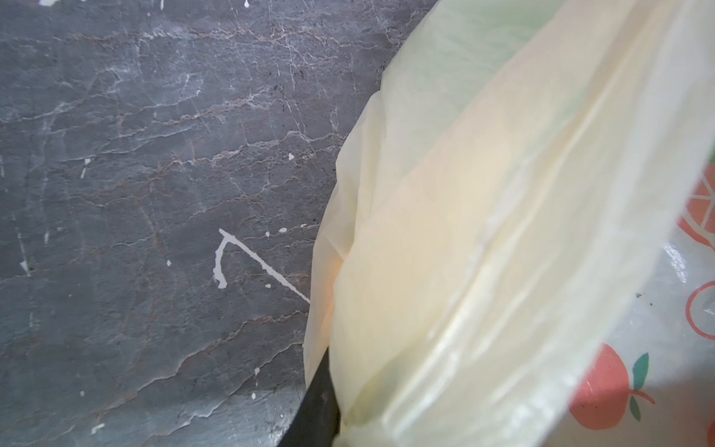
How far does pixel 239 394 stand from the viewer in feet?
0.394

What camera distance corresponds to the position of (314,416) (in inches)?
2.43

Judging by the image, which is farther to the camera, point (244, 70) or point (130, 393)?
point (244, 70)

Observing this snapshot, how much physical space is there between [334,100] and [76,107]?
0.122 metres

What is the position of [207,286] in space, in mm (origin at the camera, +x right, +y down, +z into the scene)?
(-70, 27, 123)

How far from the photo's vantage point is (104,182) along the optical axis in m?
0.121

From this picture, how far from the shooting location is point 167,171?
125 mm

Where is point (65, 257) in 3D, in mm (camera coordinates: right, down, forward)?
(-128, 14, 116)

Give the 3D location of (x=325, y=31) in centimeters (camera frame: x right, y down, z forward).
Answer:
(-1.8, -10.1, 14.4)

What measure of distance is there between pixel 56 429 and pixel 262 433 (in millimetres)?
81

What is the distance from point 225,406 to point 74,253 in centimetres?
9.2

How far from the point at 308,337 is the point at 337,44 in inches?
5.81

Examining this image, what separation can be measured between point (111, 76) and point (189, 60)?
0.036 metres

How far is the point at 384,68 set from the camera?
147 millimetres

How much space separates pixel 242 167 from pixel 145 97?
0.056 m

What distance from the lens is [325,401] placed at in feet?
0.217

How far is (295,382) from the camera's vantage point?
124 mm

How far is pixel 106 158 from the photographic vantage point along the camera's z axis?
122 millimetres

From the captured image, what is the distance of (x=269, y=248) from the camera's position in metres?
0.128
